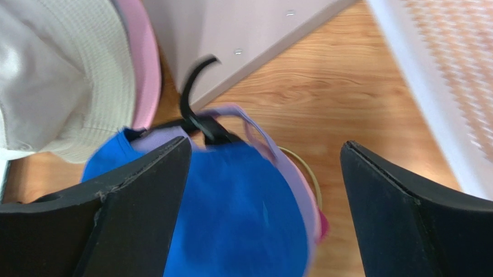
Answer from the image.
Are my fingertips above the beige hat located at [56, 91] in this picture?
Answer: Nope.
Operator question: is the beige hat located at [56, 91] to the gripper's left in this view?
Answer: Yep.
